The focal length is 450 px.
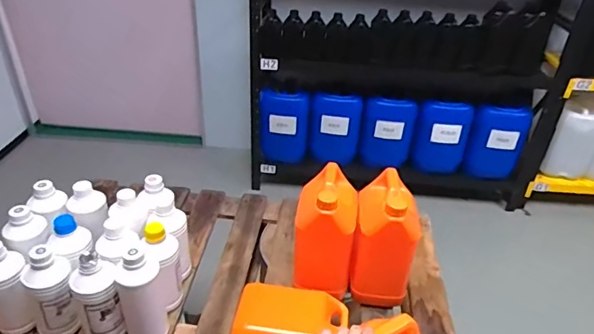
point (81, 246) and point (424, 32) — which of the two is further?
point (424, 32)

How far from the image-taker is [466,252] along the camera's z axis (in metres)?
2.69

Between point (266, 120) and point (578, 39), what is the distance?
4.994 feet

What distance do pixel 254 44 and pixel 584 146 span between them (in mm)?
1818

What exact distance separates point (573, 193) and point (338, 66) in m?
1.49

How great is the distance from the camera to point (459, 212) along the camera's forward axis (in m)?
2.67

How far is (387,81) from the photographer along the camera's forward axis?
7.784ft

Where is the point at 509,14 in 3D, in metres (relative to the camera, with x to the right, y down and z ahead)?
(0.978, -0.703, 2.083)

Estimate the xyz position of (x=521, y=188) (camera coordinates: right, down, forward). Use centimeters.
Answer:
(123.2, 11.7, 248.0)

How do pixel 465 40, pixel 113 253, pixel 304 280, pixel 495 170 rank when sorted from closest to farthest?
pixel 113 253 → pixel 304 280 → pixel 465 40 → pixel 495 170

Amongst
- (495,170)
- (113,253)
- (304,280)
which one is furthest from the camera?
(495,170)

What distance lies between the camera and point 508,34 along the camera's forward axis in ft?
6.97

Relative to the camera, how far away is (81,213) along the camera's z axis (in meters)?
1.07

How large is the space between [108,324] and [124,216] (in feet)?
0.78

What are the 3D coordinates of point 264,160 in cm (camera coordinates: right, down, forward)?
(-18.5, -3.6, 254.1)

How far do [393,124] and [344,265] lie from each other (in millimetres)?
1438

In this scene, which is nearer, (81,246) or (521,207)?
(81,246)

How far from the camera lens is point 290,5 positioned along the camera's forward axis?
7.056 feet

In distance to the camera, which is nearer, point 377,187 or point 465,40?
point 377,187

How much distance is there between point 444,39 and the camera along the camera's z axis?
7.247ft

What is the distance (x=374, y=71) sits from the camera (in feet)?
7.67

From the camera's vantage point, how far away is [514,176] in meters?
2.45

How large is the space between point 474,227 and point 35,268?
236.4 cm
